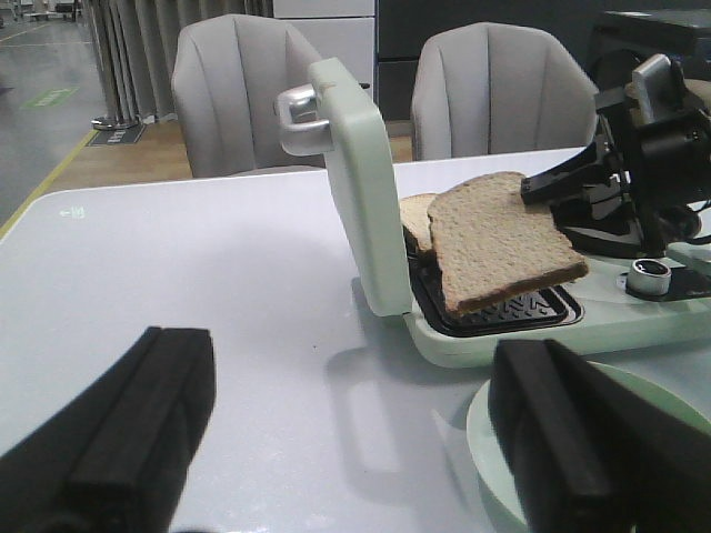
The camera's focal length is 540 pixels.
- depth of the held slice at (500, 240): 43.7 cm
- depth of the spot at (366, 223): 36.7 cm
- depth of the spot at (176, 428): 8.4 cm
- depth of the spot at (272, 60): 166.9 cm
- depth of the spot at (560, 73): 136.5 cm
